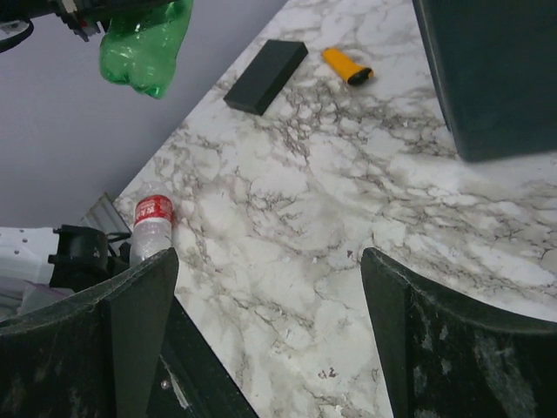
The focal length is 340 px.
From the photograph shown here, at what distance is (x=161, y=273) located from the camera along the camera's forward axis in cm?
12.9

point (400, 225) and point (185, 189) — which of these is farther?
point (185, 189)

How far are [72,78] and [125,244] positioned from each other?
32.4cm

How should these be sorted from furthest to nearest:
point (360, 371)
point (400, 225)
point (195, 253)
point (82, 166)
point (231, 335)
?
point (82, 166) > point (195, 253) > point (231, 335) > point (400, 225) > point (360, 371)

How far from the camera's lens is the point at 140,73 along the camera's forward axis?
27.5 centimetres

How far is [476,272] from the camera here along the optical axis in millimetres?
340

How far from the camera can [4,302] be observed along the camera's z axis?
709 millimetres

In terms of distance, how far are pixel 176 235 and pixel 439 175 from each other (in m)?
0.419

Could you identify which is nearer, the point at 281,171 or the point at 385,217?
the point at 385,217

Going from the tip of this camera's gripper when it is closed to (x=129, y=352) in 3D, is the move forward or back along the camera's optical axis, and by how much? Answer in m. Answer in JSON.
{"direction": "back", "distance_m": 0.047}

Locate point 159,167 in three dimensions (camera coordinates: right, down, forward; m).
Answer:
(-0.253, -0.091, 0.709)

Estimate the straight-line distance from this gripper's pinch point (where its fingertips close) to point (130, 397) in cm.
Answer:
7.2

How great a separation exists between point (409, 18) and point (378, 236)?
390 millimetres

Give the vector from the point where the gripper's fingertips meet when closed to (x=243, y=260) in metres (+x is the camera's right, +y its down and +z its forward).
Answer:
(-0.049, 0.051, 0.341)

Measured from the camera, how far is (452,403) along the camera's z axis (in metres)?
0.073

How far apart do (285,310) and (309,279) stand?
0.155ft

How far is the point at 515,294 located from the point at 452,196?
4.77 inches

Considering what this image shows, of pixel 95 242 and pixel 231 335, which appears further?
pixel 95 242

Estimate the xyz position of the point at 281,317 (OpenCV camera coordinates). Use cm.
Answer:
(0.0, 13.0, 42.0)

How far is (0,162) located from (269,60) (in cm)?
53.2

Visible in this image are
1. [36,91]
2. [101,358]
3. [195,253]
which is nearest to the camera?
[101,358]

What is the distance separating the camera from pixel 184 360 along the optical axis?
1.506 ft

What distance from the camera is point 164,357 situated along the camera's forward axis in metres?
0.475

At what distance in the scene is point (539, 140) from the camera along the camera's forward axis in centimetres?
34.1

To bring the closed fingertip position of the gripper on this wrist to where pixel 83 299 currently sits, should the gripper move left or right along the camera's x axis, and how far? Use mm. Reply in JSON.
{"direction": "left", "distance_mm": 48}

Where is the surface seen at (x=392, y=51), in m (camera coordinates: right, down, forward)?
(0.177, -0.255, 0.541)

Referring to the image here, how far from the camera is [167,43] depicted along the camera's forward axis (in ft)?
0.914
